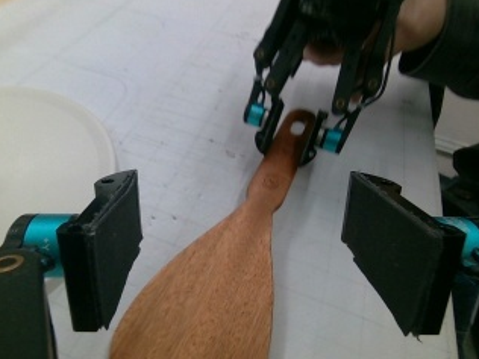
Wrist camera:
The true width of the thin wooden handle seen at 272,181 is 2 cm.
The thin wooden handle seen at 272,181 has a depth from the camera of 22 cm.
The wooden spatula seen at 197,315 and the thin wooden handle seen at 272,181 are 10 cm apart.
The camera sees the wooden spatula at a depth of 17 cm.
